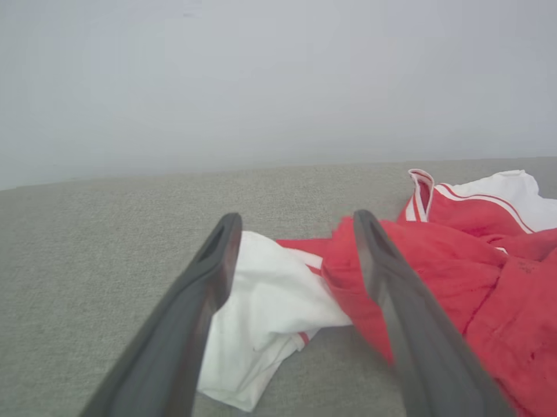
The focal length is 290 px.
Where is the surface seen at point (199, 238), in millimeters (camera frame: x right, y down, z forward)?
(-70, 27, 267)

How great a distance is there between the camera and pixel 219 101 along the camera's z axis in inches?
18.55

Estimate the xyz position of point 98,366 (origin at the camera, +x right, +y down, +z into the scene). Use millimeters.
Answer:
(-109, 96, 184)

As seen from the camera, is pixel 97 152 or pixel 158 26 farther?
pixel 97 152

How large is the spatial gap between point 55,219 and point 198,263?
29.7 cm

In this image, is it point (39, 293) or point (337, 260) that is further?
point (39, 293)

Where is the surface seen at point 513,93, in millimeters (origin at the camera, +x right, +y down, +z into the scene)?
(468, -231, 505)

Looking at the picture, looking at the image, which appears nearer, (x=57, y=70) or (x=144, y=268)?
(x=144, y=268)

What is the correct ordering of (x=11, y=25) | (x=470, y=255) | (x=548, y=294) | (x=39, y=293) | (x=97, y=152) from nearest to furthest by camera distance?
(x=548, y=294) < (x=470, y=255) < (x=39, y=293) < (x=11, y=25) < (x=97, y=152)

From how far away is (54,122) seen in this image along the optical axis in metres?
0.470

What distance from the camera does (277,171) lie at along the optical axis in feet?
1.236

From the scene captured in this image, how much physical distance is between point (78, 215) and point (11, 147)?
1.019ft

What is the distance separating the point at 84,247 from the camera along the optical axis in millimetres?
266

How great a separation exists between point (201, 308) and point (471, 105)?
0.636 m

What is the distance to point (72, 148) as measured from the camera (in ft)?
1.638

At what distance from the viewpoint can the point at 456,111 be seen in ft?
1.700

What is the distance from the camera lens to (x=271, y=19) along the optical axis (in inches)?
15.83

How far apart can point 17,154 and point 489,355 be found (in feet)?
2.189

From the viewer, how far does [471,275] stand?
0.547 feet

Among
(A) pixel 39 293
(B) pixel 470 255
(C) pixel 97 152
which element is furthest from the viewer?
(C) pixel 97 152

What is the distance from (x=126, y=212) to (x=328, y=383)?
9.88 inches

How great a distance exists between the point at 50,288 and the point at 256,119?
365mm

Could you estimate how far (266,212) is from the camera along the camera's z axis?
29.6 cm
